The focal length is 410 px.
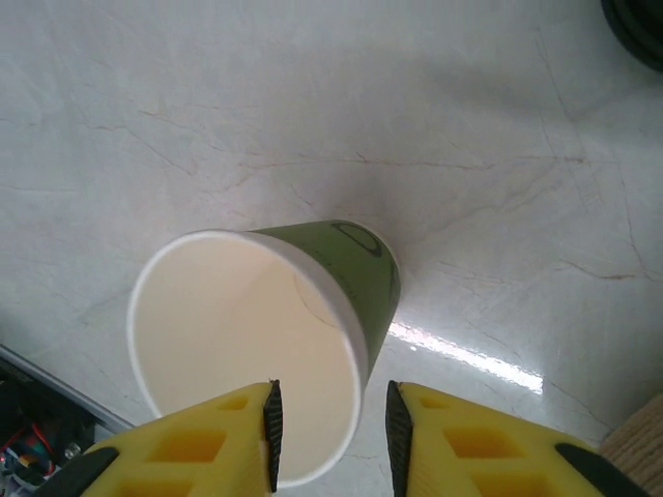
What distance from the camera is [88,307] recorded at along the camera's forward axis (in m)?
0.320

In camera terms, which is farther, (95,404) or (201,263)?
(95,404)

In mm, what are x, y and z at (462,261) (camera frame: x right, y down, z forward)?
(67, 6, 202)

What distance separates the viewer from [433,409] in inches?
2.93

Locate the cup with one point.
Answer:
(260, 343)

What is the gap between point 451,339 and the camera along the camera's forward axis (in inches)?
8.37

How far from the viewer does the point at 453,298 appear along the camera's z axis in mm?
208

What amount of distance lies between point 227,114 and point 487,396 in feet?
0.692

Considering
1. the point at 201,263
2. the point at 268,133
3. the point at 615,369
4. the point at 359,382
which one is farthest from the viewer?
the point at 268,133

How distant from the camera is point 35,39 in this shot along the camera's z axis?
0.917 ft

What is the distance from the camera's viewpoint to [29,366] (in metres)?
0.371

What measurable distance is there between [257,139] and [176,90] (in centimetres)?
6.3

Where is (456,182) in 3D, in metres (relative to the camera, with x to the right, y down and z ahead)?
(0.062, -0.032, 0.195)

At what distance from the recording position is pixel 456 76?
18.4cm

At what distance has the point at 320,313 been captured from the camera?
0.228 m

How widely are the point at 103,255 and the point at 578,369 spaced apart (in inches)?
12.22

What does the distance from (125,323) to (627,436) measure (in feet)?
1.007

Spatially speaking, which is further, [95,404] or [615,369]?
[95,404]
